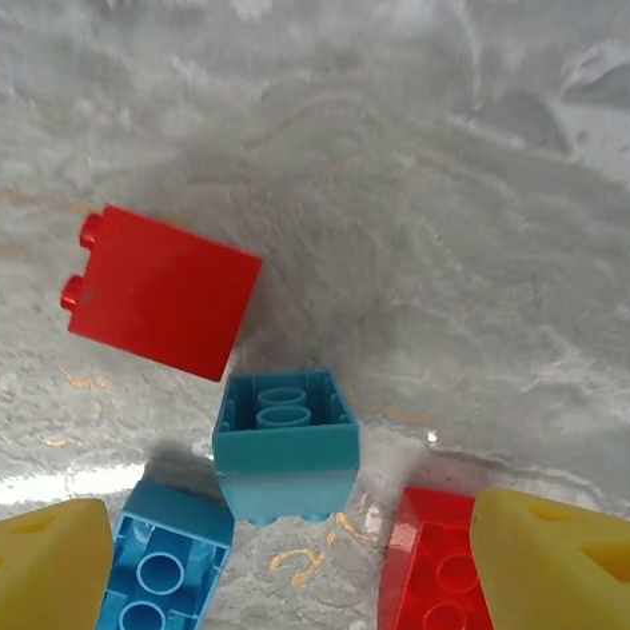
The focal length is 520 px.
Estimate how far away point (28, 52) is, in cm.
14.2
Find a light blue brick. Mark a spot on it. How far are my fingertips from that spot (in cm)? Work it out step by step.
Where the fingertips would meet: at (290, 518), depth ~ 9.3 cm
Light blue brick: at (286, 447), depth ~ 11.2 cm
Forward = object depth - fingertip depth = 11.2 - 9.3 = 1.9 cm
Right of the fingertips ~ -0.1 cm
Down from the fingertips ~ -0.8 cm
Distance = sqrt(forward**2 + right**2 + down**2) = sqrt(1.9**2 + (-0.1)**2 + (-0.8)**2) = 2.1 cm
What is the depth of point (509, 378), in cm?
16.0
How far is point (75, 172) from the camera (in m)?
0.147
